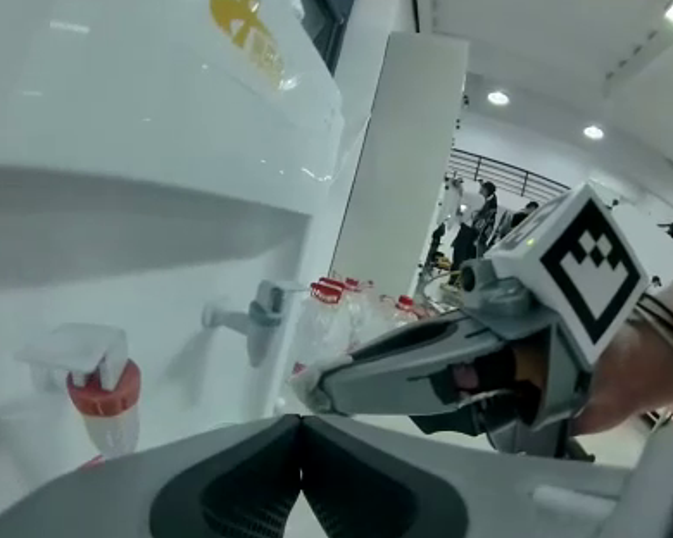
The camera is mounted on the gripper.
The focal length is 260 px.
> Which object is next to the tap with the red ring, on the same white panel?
A grey tap is to the right of the red-ringed tap.
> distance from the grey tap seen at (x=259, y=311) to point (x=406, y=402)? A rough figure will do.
10 centimetres.
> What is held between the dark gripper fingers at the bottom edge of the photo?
Nothing visible
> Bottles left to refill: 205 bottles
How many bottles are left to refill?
205 bottles
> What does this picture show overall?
A wrist or gripper camera view of a white dispenser with two taps, clear bottles with red caps, another gripper device with a black-and-white marker, and people in the background of a bright room.
